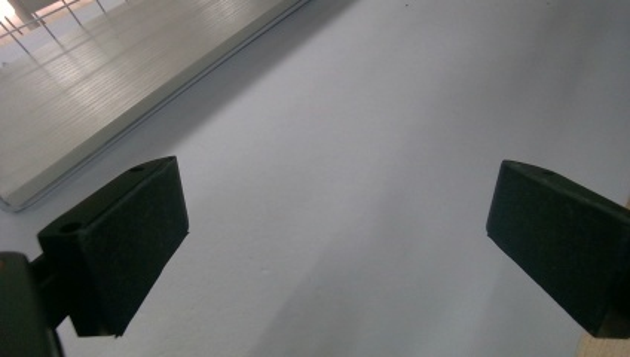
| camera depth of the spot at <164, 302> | 6 in. |
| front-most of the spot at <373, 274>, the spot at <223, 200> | The spot at <373, 274>. |
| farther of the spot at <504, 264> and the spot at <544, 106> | The spot at <544, 106>. |
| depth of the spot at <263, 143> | 8 in. |
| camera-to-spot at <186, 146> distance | 8 in. |
